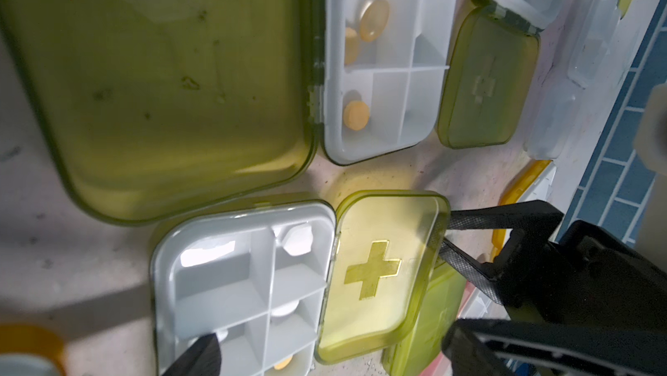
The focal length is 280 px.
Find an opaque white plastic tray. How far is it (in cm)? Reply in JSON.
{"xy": [225, 274], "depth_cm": 10.7}
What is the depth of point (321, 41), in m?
0.09
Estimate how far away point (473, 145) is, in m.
0.19
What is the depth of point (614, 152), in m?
0.53
